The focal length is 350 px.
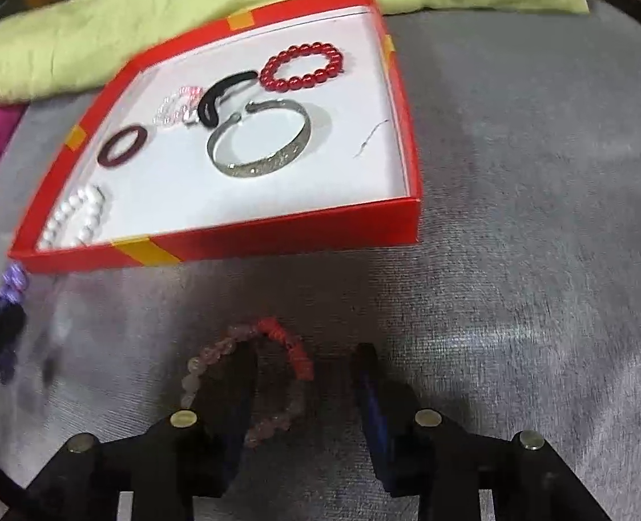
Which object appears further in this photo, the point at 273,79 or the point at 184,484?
the point at 273,79

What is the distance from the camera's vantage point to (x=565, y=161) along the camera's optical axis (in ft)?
0.50

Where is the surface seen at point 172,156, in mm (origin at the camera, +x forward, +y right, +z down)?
(210, -97, -70)

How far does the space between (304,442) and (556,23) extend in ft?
1.36

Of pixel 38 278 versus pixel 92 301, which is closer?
pixel 92 301

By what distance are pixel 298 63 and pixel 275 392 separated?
228 mm

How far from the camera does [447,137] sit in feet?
0.57

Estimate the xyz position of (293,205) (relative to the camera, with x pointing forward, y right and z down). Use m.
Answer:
(0.166, -0.013, -0.026)

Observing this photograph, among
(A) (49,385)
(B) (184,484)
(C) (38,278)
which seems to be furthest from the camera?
(C) (38,278)

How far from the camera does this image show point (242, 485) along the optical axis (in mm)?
109

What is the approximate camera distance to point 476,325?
12.1 cm

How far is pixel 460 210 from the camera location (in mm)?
148

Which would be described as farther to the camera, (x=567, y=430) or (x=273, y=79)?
(x=273, y=79)

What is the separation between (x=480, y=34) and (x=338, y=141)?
18.9cm

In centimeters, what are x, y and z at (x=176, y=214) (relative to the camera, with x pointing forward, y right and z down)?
(18.2, -8.0, -2.6)

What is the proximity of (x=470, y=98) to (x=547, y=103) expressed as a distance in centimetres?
5.6

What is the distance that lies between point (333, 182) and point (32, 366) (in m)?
0.22

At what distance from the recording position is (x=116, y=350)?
0.15 meters

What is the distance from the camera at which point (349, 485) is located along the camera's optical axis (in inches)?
4.04

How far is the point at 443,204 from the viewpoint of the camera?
0.15 m

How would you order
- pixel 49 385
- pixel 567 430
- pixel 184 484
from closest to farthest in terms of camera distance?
pixel 184 484 < pixel 567 430 < pixel 49 385

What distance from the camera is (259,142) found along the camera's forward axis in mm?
195

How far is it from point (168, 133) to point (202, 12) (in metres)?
0.17
